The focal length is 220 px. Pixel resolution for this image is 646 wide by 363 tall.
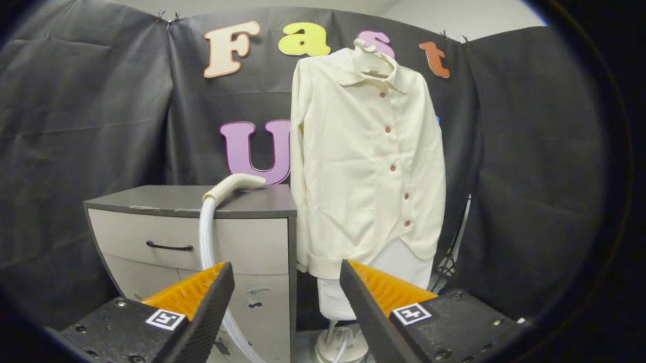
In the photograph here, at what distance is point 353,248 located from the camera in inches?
18.92

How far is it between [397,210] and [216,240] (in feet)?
1.32

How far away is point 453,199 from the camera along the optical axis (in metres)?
1.03

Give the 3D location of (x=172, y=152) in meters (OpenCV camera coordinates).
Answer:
(-0.585, -0.129, 0.704)

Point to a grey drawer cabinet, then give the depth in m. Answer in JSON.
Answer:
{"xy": [191, 228], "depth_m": 0.353}

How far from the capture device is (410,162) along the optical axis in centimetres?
50.9

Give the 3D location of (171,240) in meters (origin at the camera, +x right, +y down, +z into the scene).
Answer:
(-0.299, 0.142, 0.349)

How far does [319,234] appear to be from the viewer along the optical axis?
46.4 centimetres

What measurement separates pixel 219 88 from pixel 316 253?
0.80 meters

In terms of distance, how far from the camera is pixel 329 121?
0.46 meters

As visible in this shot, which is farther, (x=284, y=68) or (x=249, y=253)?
(x=284, y=68)

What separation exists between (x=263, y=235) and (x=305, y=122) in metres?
0.28

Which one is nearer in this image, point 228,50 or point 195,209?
point 195,209

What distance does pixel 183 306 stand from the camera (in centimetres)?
7.5

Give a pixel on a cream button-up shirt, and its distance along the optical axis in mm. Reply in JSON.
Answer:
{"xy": [368, 161], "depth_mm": 484}

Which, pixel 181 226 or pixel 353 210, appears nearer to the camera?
pixel 181 226

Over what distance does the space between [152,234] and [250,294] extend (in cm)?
25.9

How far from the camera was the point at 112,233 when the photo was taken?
315mm

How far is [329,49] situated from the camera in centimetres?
80.3
